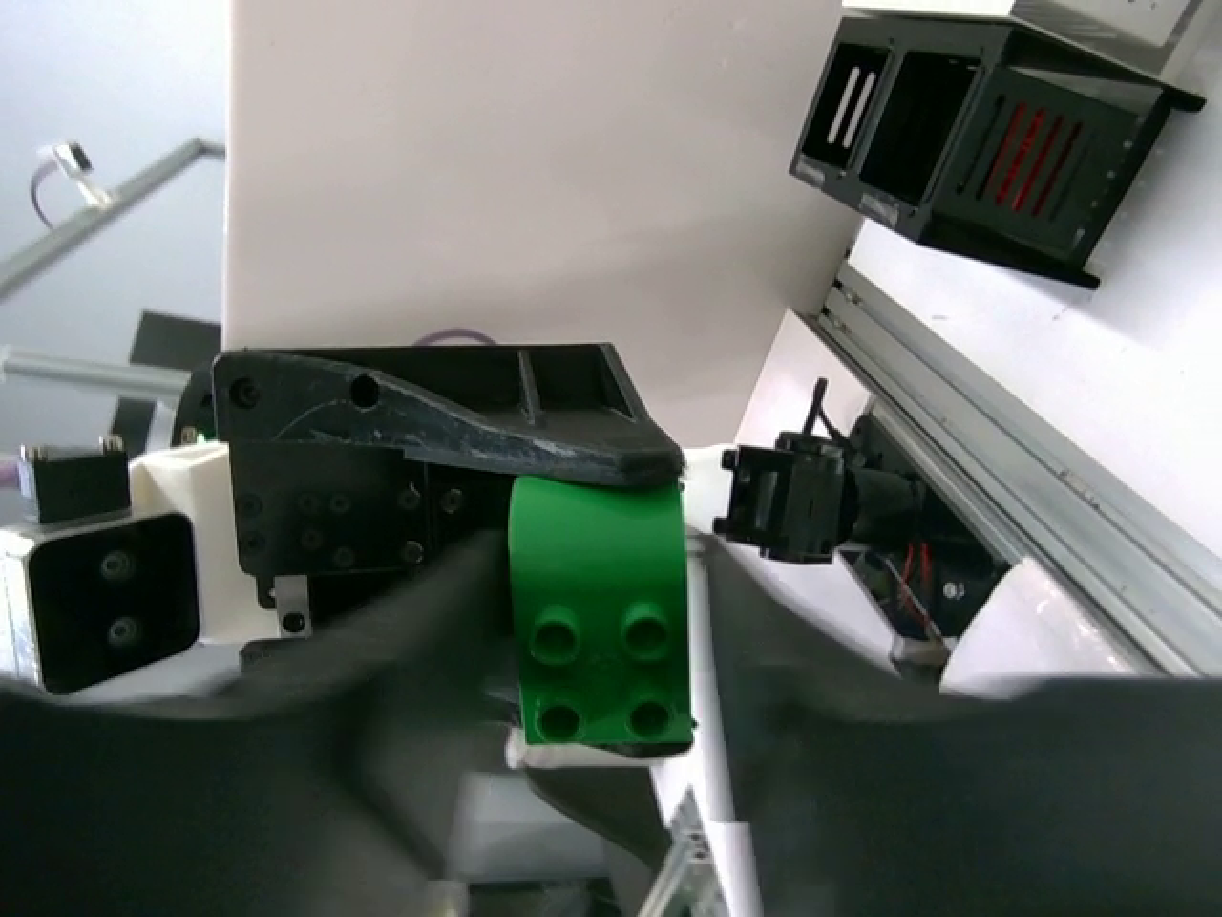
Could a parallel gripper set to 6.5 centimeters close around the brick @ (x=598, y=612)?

yes

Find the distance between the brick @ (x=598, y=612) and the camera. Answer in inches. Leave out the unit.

5.4

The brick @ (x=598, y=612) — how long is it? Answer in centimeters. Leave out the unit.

4.7

